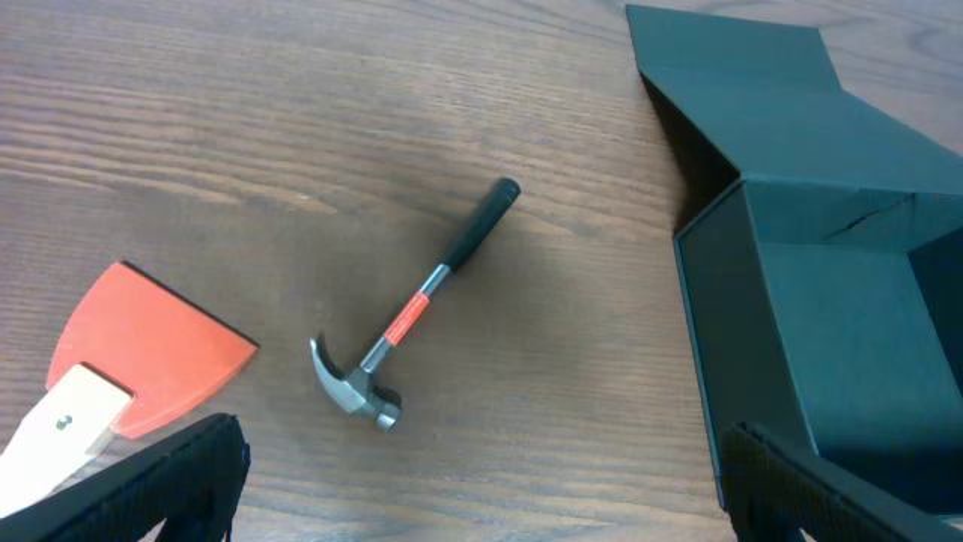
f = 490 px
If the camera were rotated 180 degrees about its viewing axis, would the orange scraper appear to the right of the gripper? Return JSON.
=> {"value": "yes"}
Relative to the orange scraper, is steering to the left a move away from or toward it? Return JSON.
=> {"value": "toward"}
